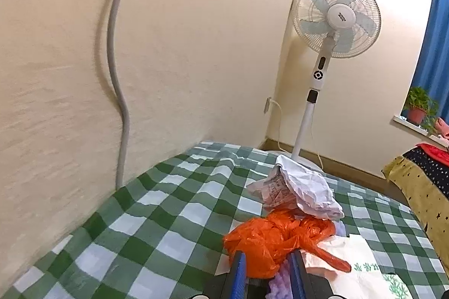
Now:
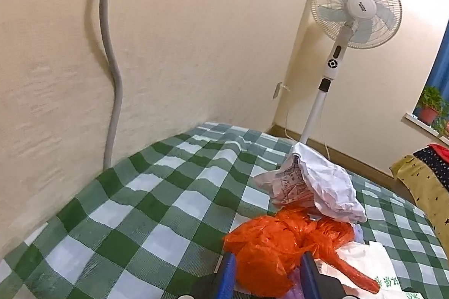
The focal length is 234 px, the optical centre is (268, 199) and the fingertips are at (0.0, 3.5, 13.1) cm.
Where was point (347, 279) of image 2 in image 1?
[325, 263]
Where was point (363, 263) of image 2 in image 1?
[342, 252]
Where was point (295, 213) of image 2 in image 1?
[282, 214]
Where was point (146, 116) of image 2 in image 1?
[150, 140]
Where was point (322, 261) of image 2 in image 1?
[305, 251]
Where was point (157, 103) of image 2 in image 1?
[159, 128]
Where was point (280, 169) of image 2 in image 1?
[267, 178]
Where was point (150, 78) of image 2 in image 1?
[152, 106]
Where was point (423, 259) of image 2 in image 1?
[407, 249]
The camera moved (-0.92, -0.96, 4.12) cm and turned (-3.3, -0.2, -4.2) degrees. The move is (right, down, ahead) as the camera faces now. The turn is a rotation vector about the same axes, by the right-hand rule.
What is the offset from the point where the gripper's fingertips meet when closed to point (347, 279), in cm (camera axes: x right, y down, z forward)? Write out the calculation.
Same point in image 1: (325, 263)
Lens distortion: too large to triangulate
Estimated depth: about 14.5 cm
Right of the camera: about 5.3 cm
Down from the camera: about 5.4 cm
From the fingertips = (right, down, depth) - fingertips = (5.3, 5.4, 14.5) - (0.0, 3.5, 13.1) = (5.3, 1.9, 1.4) cm
Between the fingers? no
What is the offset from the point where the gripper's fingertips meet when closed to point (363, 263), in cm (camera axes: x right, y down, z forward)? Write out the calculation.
Same point in image 1: (342, 252)
Lens distortion: too large to triangulate
Estimated depth: about 18.0 cm
Right of the camera: about 7.9 cm
Down from the camera: about 5.4 cm
From the fingertips = (right, down, depth) - fingertips = (7.9, 5.4, 18.0) - (0.0, 3.5, 13.1) = (7.9, 1.9, 4.9) cm
Between the fingers? no
